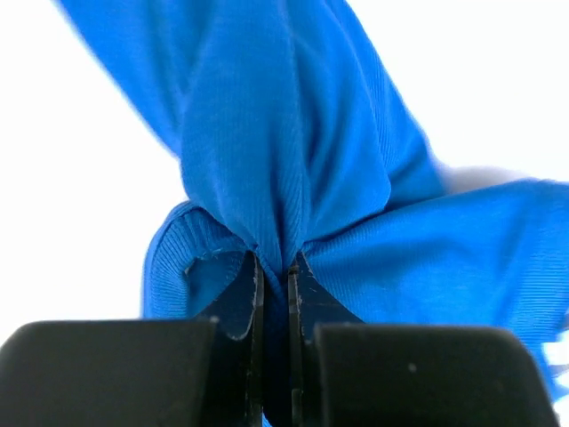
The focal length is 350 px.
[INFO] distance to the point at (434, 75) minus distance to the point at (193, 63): 0.035 meters
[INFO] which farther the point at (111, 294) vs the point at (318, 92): the point at (111, 294)
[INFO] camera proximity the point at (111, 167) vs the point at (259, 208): the point at (259, 208)
